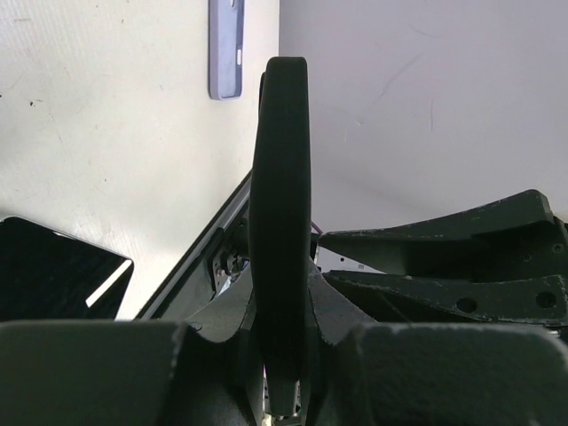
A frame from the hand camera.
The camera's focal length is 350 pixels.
**so is the lilac phone case located at x=225, y=12 left of the tool tip or what**
Yes

**What is the projected distance from the fingertips to the lilac phone case located at x=225, y=12 along the approach direction? No need to be exact. Write numbers in words.**
Three hundred sixty-three millimetres

